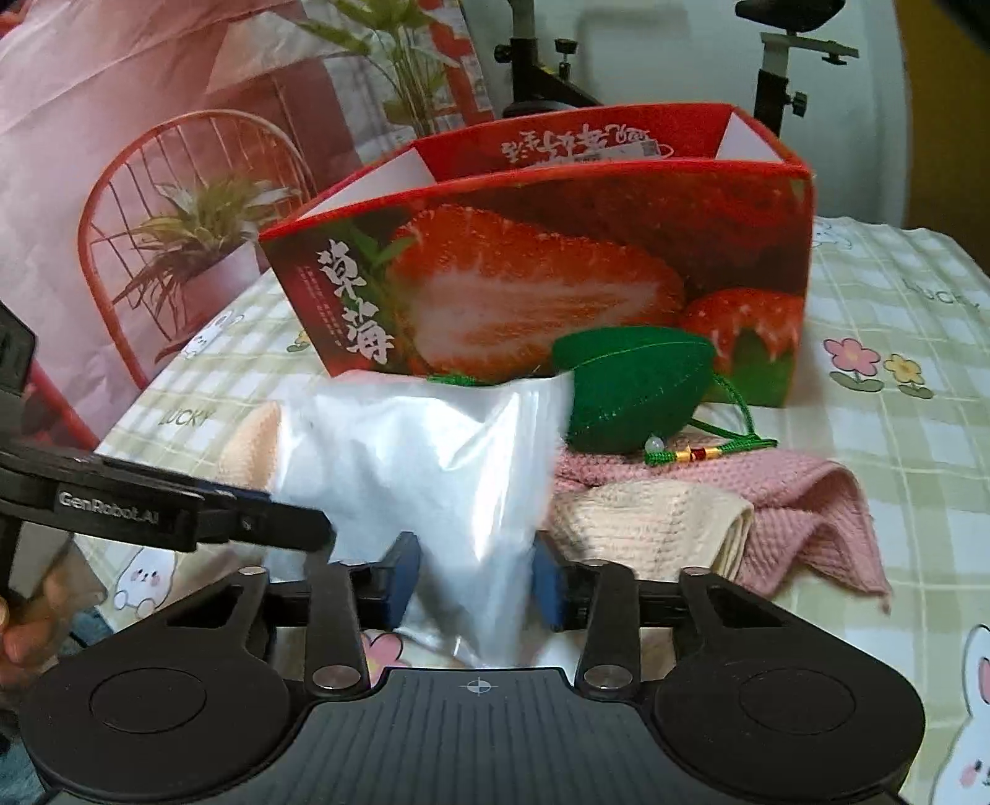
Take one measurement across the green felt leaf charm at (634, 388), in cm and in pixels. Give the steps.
True size ≈ 5.2 cm
Endpoints: (632, 325), (637, 450)
Size in the image = √((637 - 632)² + (450 - 325)²) = 125 px
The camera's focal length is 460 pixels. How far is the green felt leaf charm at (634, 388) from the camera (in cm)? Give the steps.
Distance = focal length × true size / size in the image = 460 × 5.2 / 125 = 19.1 cm
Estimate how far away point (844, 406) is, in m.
0.194
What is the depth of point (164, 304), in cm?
57.2
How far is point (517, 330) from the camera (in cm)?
24.3
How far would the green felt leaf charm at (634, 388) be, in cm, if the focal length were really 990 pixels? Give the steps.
Distance = focal length × true size / size in the image = 990 × 5.2 / 125 = 41.2 cm
